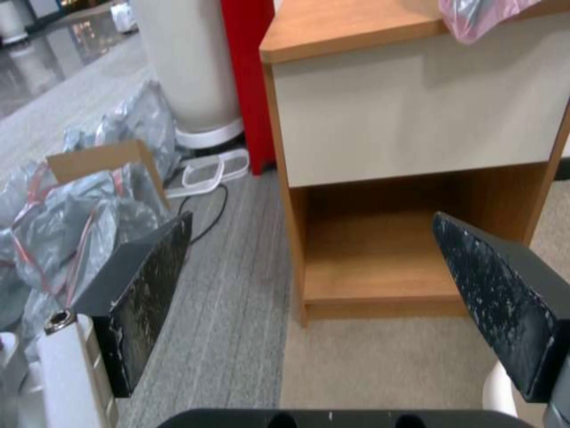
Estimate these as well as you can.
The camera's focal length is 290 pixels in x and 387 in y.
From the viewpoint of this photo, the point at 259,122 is 95 centimeters away.
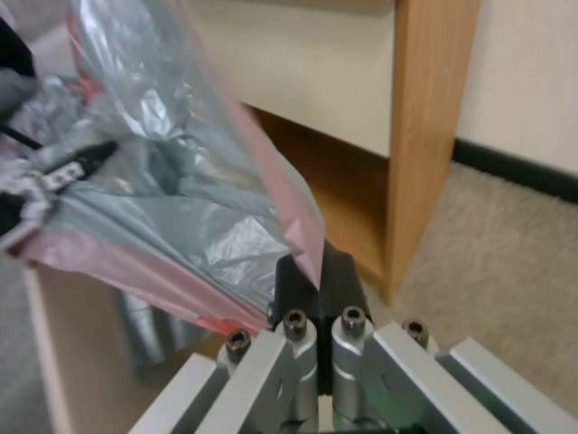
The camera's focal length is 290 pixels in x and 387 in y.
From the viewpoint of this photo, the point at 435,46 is 37 centimeters away.
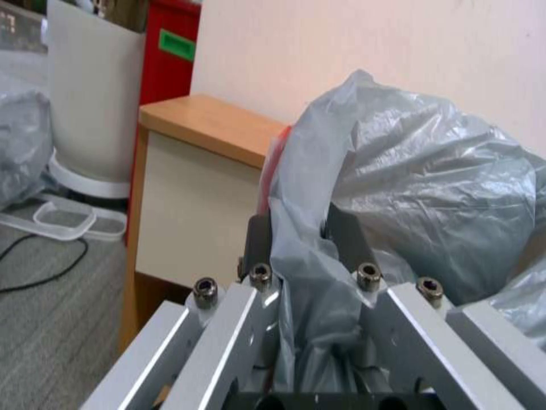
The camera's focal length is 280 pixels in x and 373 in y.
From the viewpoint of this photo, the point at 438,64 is 65 centimeters away.
